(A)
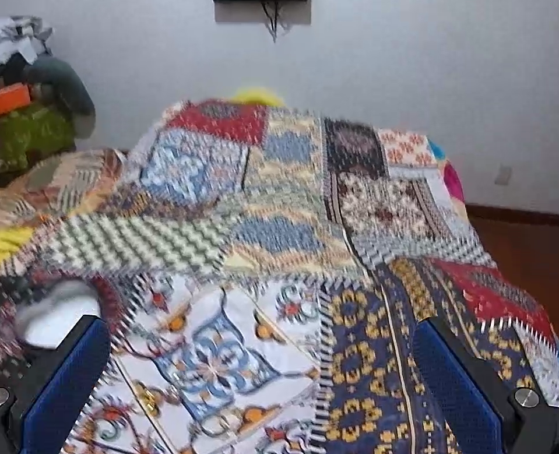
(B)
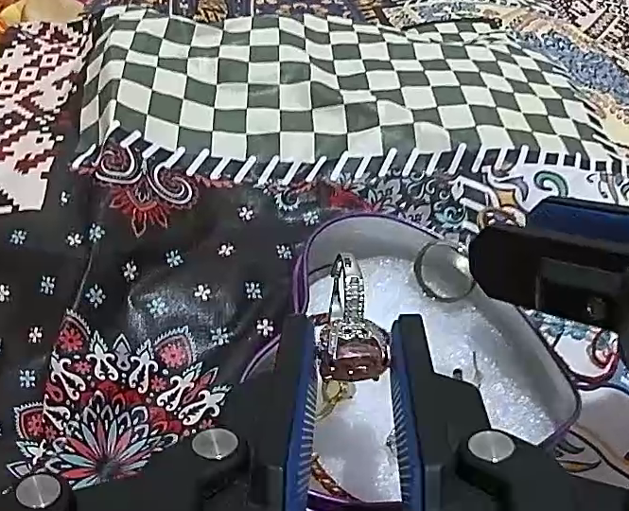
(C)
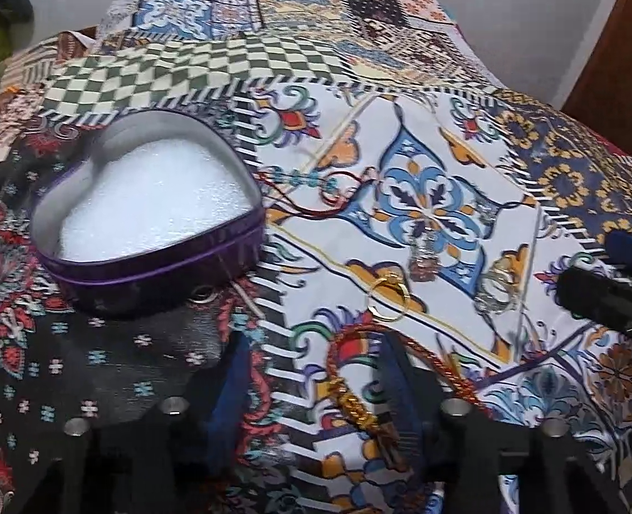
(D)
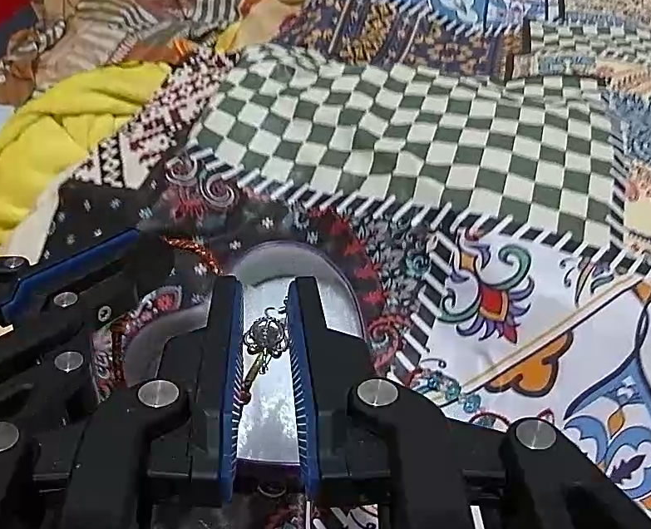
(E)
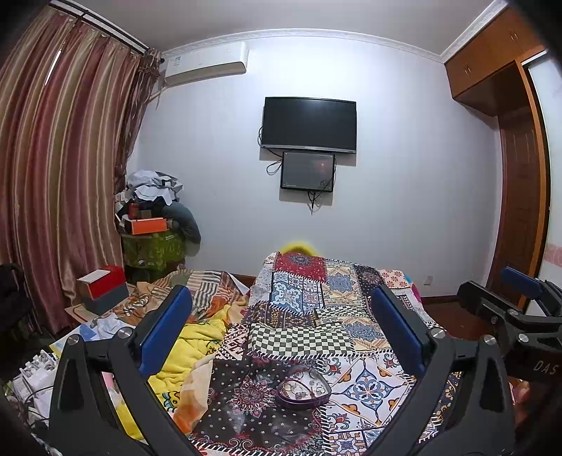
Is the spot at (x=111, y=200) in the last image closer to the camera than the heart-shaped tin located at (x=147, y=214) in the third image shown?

Nope

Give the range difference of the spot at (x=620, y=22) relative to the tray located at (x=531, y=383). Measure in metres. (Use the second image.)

0.394

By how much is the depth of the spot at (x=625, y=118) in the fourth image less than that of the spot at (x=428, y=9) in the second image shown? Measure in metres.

0.126

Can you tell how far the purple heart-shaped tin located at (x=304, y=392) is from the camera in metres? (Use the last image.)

0.308

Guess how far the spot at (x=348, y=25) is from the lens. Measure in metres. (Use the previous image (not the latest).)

0.447

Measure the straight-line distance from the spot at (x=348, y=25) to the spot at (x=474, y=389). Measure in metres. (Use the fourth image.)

0.366

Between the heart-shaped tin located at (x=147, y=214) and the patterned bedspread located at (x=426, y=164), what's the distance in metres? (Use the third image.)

0.165

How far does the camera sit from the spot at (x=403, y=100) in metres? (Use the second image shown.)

0.260

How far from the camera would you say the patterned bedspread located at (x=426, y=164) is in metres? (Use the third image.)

0.205

